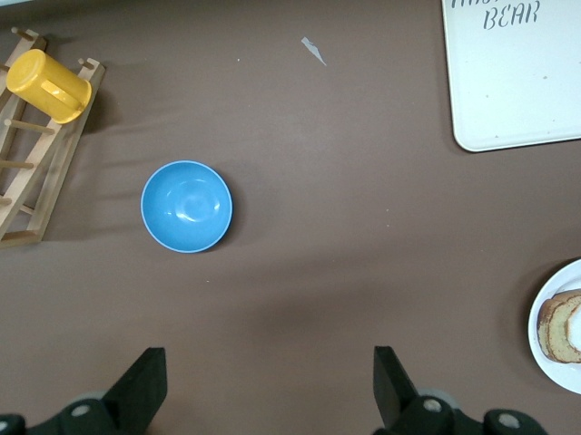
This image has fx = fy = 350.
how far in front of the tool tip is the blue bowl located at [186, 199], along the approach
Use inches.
The blue bowl located at [186, 199]: 15.5 inches.
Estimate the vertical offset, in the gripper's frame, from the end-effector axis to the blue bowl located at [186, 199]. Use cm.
You'd move 6.2 centimeters up.
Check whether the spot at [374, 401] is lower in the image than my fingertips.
Yes.
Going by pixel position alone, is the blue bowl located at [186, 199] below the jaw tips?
No.
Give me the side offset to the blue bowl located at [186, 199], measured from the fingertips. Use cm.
15.8 centimeters to the left or so.
